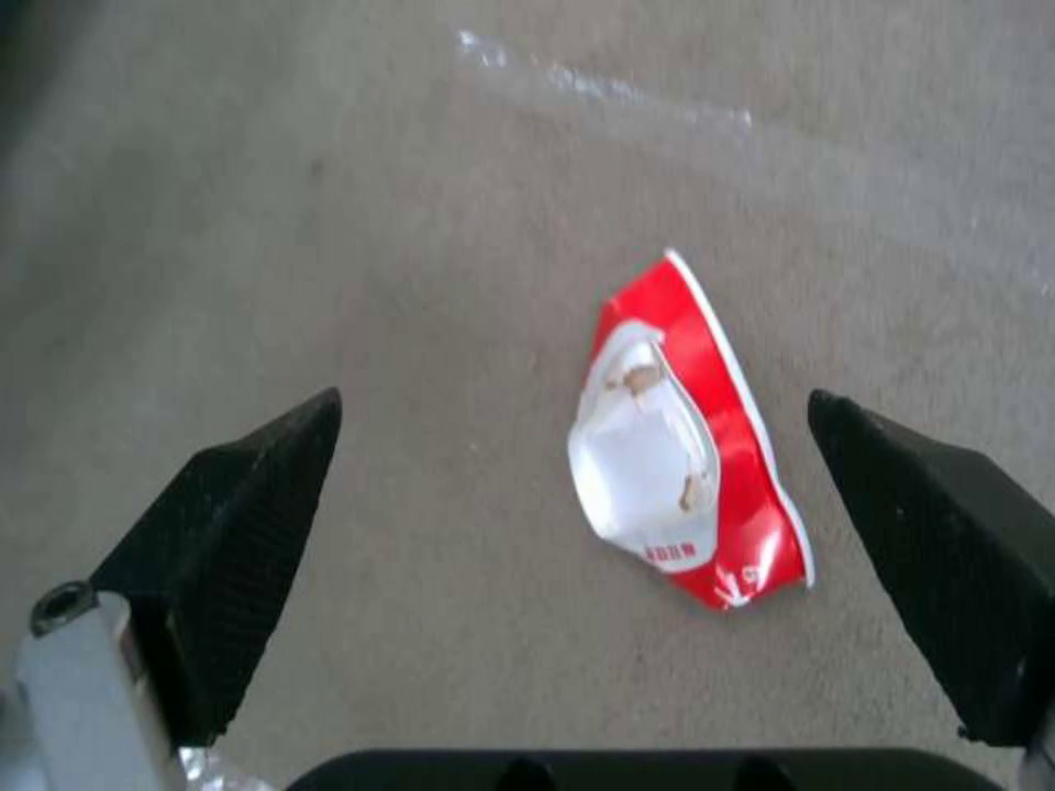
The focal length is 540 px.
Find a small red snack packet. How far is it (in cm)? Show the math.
Pixel: (650, 474)
Edges: (575, 482), (757, 410)
Size in the image = √((757 - 575)² + (482 - 410)²) = 196 px
Physical size ≈ 12.4 cm
Depth = focal length · physical size / size in the image = 540 · 12.4 / 196 = 34.2 cm
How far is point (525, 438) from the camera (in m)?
0.375
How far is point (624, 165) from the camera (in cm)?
44.5
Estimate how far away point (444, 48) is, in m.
0.505
